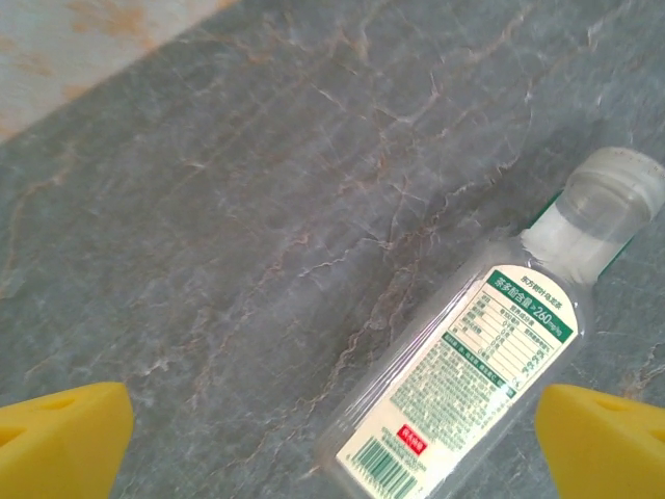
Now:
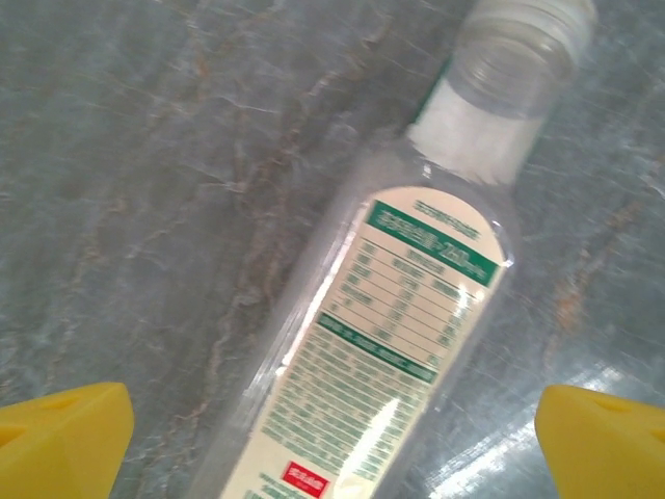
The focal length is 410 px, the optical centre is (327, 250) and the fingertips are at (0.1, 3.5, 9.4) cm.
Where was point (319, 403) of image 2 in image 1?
[433, 390]
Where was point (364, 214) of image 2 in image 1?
[485, 276]
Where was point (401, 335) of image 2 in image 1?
[497, 358]
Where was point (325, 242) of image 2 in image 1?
[453, 289]
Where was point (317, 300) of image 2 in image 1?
[445, 322]
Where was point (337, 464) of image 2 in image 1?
[436, 434]
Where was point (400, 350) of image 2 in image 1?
[494, 369]
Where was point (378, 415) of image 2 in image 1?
[470, 409]
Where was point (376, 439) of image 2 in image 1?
[466, 425]
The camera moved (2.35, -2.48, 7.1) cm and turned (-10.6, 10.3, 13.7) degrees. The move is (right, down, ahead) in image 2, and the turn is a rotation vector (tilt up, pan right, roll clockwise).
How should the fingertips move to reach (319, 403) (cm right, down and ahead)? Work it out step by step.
Match in image 1: (433, 390)
Lens distortion: small
Corrected for the turn = (433, 390) rotated by (10.6, -10.3, -13.7) degrees = (374, 289)
Parallax in y = 289 - 403 = -114 px
Pixels from centre = 289 - 250 = 39 px
Depth = (focal length * move down - pixels from centre * move ahead) / parallax = (410 * (-2.48) - 39 * 7.1) / (-114) = (-1016.8 - 276.9) / (-114) = -1293.7 / (-114) = 11.3 cm
Right of the camera = (x - centre x) * depth / focal length = (319 - 327) * 11.3 / 410 = -0.2 cm
Down from the camera = (y - centre y) * depth / focal length = (403 - 250) * 11.3 / 410 = 4.2 cm
Offset = (right, down, depth) - fingertips = (-0.2, 4.2, 11.3) - (0.1, 3.5, 9.4) = (-0.3, 0.7, 1.9) cm
Is that point where the fingertips would close? maybe
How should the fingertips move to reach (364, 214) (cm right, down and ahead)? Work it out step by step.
Match in image 1: (485, 276)
Lens distortion: small
Corrected for the turn = (485, 276) rotated by (10.6, -10.3, -13.7) degrees = (400, 173)
Parallax in y = 173 - 214 = -41 px
Pixels from centre = 173 - 250 = -77 px
Depth = (focal length * move down - pixels from centre * move ahead) / parallax = (410 * (-2.48) - (-77) * 7.1) / (-41) = (-1016.8 - (-546.7)) / (-41) = -470.1 / (-41) = 11.5 cm
Right of the camera = (x - centre x) * depth / focal length = (364 - 327) * 11.5 / 410 = 1.0 cm
Down from the camera = (y - centre y) * depth / focal length = (214 - 250) * 11.5 / 410 = -1.0 cm
Offset = (right, down, depth) - fingertips = (1.0, -1.0, 11.5) - (0.1, 3.5, 9.4) = (0.9, -4.5, 2.1) cm
Is that point where the fingertips would close? no
